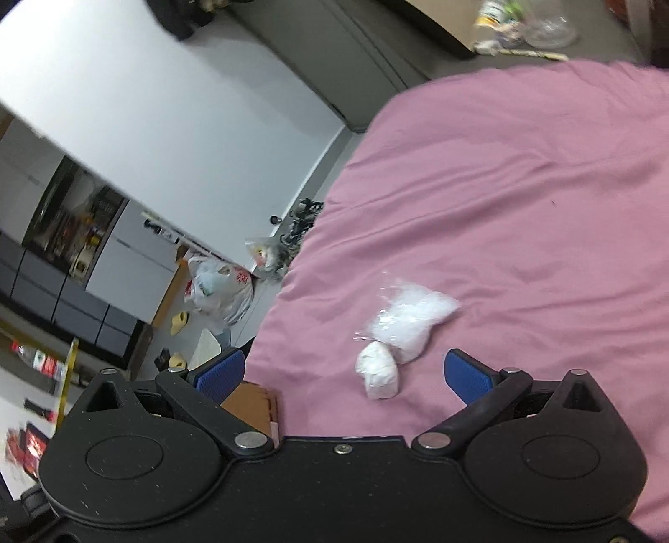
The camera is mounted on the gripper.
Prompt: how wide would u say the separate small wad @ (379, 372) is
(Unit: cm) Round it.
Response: 3

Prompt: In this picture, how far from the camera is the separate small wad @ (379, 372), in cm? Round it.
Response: 25

